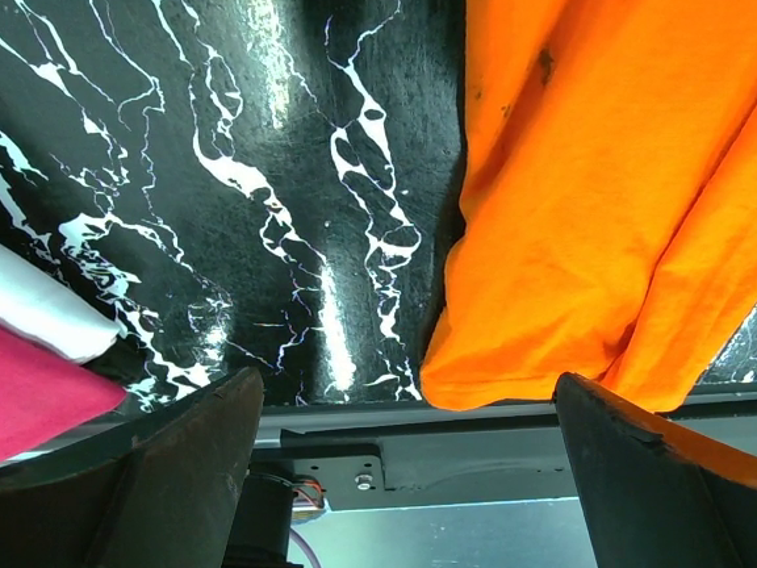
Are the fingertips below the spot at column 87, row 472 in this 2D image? No.
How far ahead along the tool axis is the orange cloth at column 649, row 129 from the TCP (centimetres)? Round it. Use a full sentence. The remaining forward travel before the fingers are even with the orange cloth at column 649, row 129 is 11 cm.
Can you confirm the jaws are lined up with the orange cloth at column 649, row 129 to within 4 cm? No
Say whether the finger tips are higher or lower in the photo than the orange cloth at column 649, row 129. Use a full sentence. The finger tips are lower in the photo.
